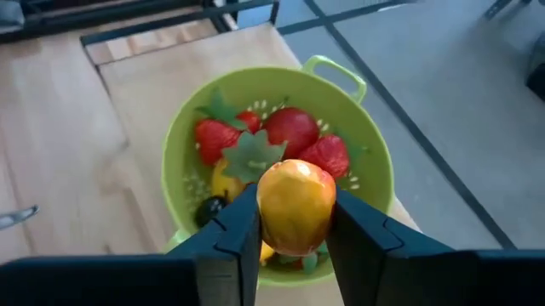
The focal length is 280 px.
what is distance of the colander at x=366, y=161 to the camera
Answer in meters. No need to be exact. Depth: 0.20 meters.
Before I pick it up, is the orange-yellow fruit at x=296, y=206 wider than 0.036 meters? Nope
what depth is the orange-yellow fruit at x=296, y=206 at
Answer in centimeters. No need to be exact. It's roughly 9 centimeters from the lens.
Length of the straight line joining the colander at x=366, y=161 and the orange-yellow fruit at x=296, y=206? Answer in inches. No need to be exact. Close to 5 inches.
